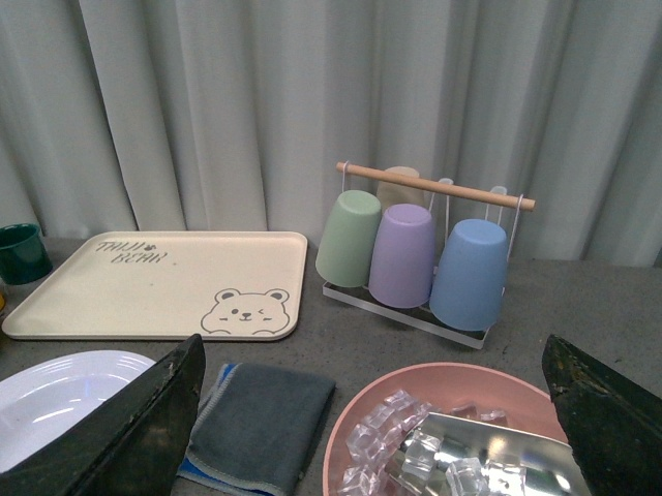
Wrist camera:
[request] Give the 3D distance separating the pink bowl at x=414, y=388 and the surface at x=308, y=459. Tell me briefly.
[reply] ~12.0 centimeters
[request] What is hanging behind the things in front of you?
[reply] A plain grey curtain.
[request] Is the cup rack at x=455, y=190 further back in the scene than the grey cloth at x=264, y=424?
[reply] Yes
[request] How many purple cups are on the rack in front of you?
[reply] There is one purple cup on the rack.
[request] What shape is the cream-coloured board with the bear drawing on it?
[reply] It is a rectangle with rounded corners.
